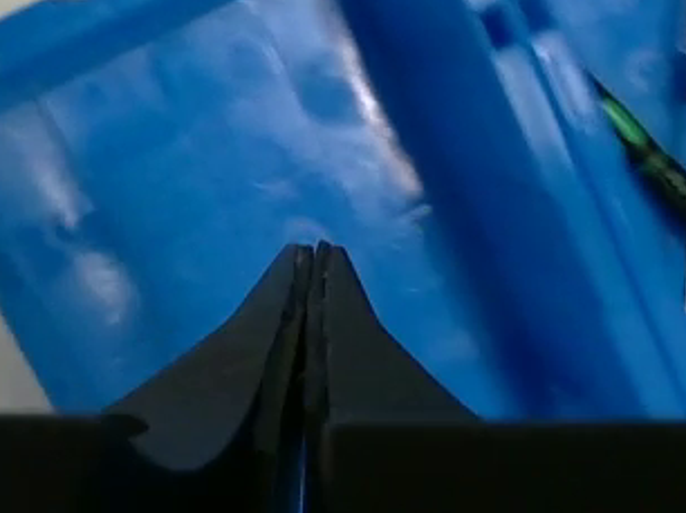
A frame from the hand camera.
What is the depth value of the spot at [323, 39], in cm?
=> About 32.5 cm
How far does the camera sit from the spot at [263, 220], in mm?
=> About 335 mm
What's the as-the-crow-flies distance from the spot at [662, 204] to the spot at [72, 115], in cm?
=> About 23.0 cm
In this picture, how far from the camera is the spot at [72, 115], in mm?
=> About 318 mm
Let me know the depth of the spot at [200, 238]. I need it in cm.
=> About 33.3 cm
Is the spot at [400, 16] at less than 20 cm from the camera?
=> Nope
